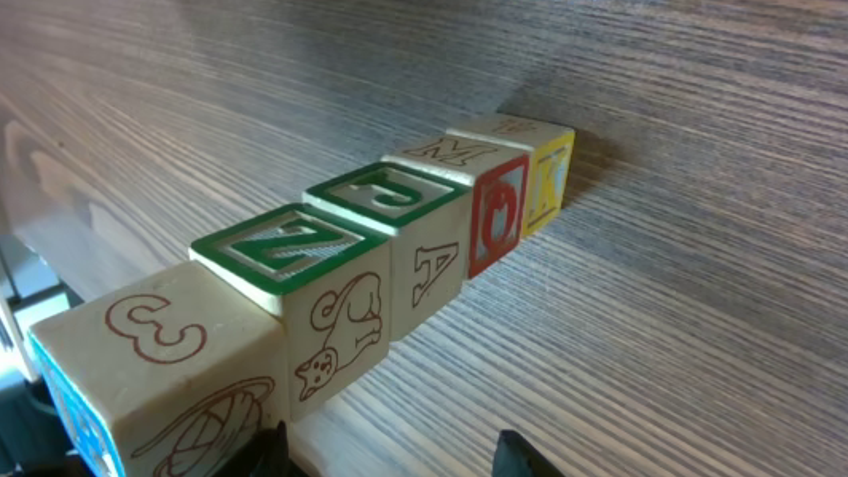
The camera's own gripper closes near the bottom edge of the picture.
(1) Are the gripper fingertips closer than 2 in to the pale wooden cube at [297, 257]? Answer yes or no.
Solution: Yes.
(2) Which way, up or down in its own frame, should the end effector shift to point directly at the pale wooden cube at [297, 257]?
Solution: Up.
